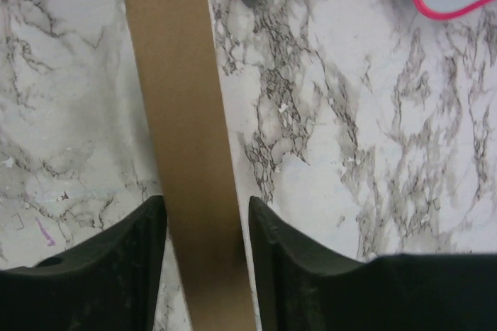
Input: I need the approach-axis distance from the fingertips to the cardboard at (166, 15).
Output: ~29 mm
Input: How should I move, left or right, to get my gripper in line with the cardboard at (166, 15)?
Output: left
